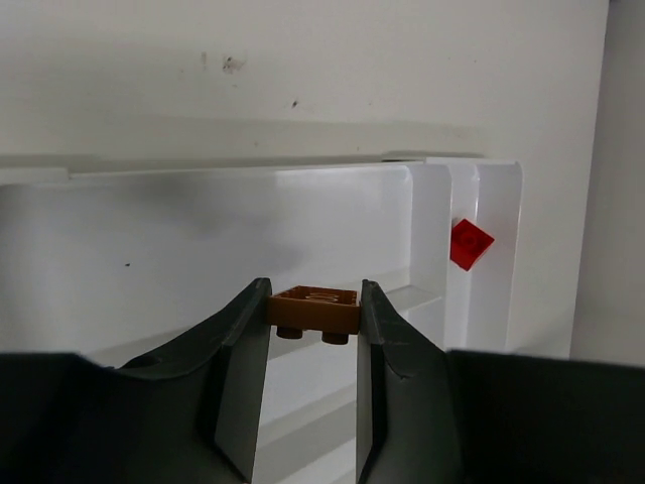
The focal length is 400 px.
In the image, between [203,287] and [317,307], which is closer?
[317,307]

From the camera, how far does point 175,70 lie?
0.19 m

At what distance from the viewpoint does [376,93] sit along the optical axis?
0.28 m

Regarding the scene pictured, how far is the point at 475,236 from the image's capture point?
332 millimetres

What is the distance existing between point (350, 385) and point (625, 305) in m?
0.52

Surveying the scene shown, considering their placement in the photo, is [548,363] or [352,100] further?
[352,100]

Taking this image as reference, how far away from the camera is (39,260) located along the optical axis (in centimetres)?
16.7

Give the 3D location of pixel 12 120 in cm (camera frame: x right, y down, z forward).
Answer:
(-12.4, -5.0, 15.7)

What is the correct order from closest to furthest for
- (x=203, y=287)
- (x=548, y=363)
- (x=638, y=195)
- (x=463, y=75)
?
1. (x=548, y=363)
2. (x=203, y=287)
3. (x=463, y=75)
4. (x=638, y=195)

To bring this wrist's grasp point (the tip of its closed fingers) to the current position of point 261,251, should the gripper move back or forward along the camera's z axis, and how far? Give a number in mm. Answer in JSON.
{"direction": "forward", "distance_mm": 85}

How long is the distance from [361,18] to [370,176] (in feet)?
0.34

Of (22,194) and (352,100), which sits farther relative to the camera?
(352,100)

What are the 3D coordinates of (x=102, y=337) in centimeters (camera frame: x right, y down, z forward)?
(-10.5, 4.4, 18.7)

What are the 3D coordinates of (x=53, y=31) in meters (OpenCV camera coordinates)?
(-0.110, -0.088, 0.161)

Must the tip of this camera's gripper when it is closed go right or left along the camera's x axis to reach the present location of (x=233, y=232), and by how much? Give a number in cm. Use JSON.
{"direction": "left", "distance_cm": 4.4}

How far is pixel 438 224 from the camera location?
0.29 meters

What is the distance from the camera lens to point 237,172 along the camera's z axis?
216mm

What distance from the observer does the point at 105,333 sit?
0.615 ft

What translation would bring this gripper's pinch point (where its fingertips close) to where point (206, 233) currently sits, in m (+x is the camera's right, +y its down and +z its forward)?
(-0.056, -0.023, 0.062)

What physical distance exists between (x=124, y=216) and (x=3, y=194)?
0.04m

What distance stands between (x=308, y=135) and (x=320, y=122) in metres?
0.01

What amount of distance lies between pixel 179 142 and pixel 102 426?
0.18m

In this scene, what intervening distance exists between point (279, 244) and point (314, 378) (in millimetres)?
103

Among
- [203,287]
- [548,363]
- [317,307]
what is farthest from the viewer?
[203,287]

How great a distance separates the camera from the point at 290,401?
0.875 feet

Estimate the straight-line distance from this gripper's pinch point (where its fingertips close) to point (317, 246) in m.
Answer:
0.11

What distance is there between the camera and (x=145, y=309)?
0.649 feet
